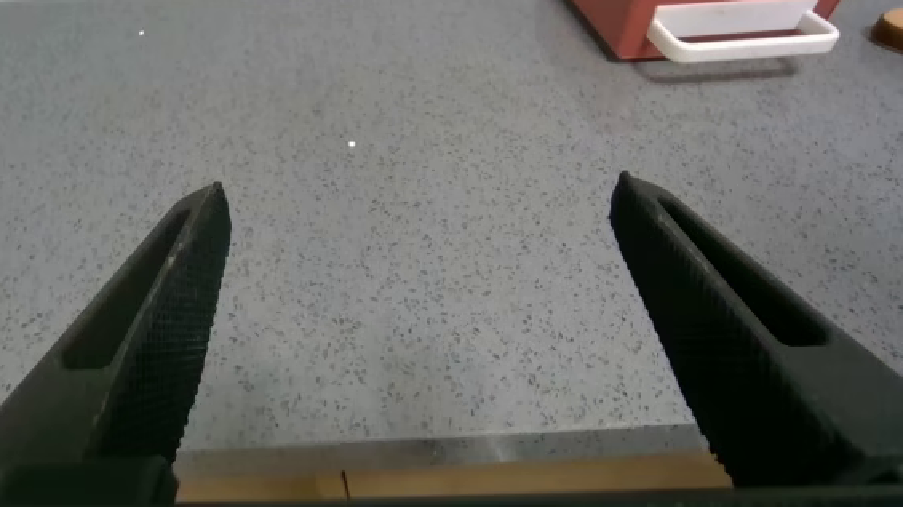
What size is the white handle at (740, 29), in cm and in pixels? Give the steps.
Real span ≈ 15.5 cm
Endpoints: (648, 36), (829, 24)
Apparent span = sqrt((829 - 648)^2 + (36 - 24)^2) = 181 px
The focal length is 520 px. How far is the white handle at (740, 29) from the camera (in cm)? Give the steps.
Depth = focal length * real span / apparent span = 520 * 15.5 / 181 = 44.5 cm
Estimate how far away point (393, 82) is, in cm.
48.1
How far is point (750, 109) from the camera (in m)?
0.439
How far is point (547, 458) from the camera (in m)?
0.261
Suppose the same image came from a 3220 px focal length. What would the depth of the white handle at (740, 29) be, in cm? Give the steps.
Depth = focal length * real span / apparent span = 3220 * 15.5 / 181 = 275.7 cm
